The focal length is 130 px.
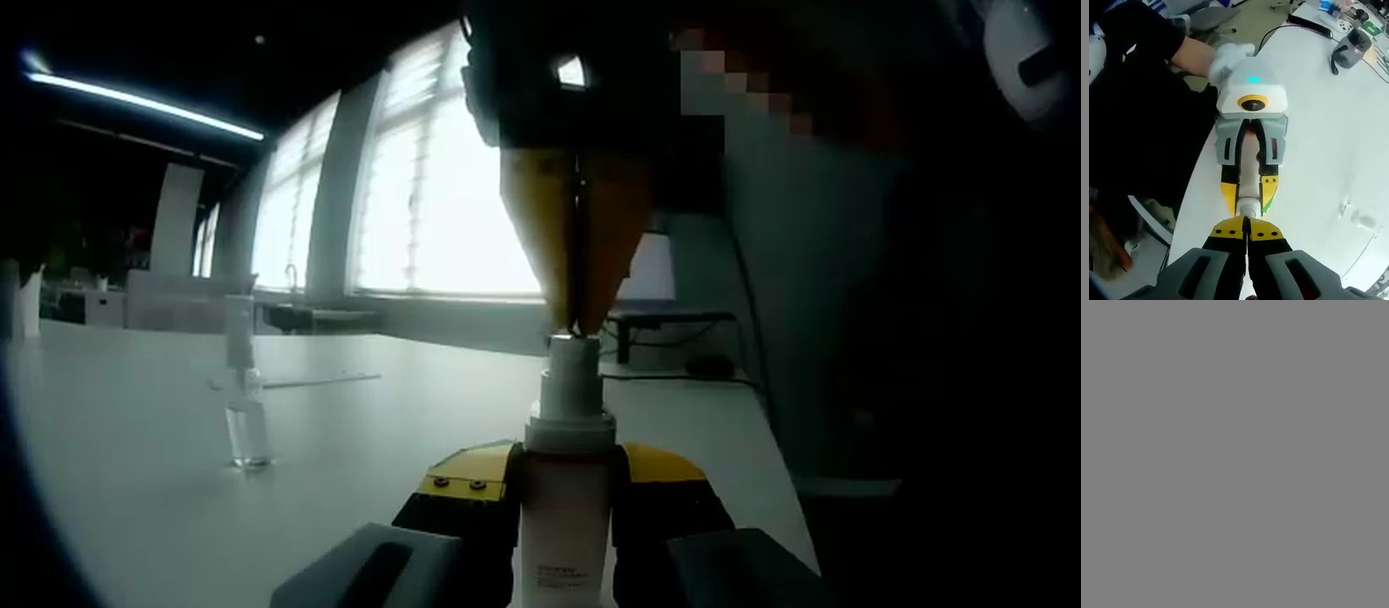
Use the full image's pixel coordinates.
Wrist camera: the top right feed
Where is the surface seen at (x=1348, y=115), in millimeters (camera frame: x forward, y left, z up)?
(230, -257, 87)

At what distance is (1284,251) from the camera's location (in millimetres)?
58

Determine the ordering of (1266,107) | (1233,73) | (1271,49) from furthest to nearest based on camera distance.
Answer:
(1271,49)
(1266,107)
(1233,73)

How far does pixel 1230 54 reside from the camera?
0.347 feet

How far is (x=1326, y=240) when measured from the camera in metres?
0.21

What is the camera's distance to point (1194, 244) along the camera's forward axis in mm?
236

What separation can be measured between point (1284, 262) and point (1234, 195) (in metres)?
0.12

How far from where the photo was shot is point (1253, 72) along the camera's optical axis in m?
0.10

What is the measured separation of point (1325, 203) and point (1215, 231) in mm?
250

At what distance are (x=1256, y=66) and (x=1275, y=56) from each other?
0.731ft

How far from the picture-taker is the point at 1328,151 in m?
0.23

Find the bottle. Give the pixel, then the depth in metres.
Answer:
(1248, 178), 0.238 metres

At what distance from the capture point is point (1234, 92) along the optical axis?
10.6 centimetres

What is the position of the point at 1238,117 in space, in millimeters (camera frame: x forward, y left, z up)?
(158, 1, 40)

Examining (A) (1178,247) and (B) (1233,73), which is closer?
(B) (1233,73)

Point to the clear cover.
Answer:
[1361,218]

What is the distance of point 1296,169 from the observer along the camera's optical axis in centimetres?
23.3

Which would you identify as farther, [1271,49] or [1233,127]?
[1271,49]

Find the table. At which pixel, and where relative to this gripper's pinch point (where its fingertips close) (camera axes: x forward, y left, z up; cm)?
(1326,137), offset (10.8, -15.8, 8.7)

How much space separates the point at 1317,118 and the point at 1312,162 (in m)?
0.09
